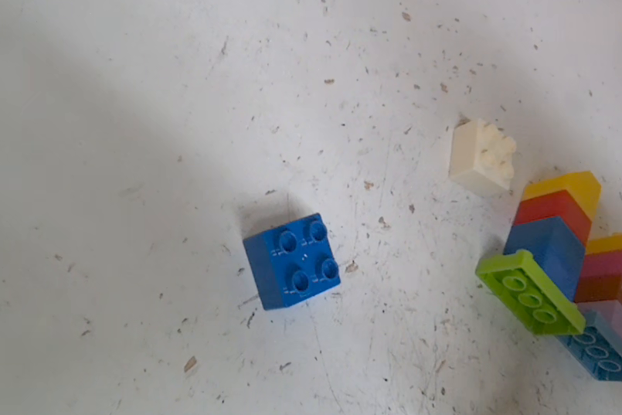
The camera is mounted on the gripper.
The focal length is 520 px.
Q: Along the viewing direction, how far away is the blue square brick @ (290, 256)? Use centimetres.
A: ~21.8 cm
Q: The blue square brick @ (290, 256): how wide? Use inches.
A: ~1.4 in
